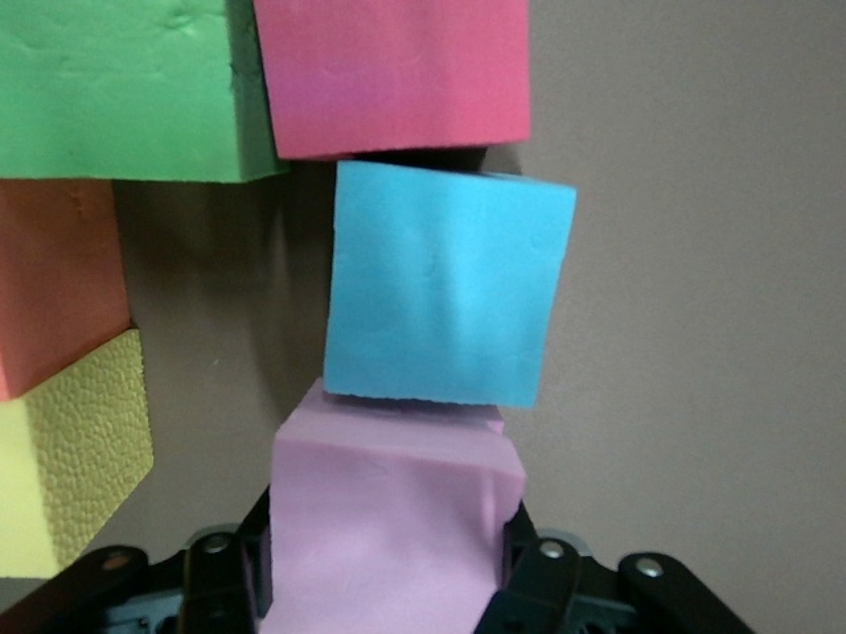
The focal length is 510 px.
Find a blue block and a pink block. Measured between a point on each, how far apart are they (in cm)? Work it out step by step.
Blue block: pixel (447, 264), depth ≈ 12.9 cm
Pink block: pixel (365, 75), depth ≈ 11.4 cm
Difference in the image plane ≈ 4.5 cm
Depth difference = 12.9 - 11.4 = 1.5 cm
Total distance = sqrt(difference in the image plane^2 + depth difference^2) = sqrt(4.5^2 + 1.5^2) = 4.7 cm
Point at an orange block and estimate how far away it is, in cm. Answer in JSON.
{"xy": [62, 289], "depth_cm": 15.2}
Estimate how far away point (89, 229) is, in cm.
16.4
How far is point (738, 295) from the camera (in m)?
0.20
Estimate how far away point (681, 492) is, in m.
0.23
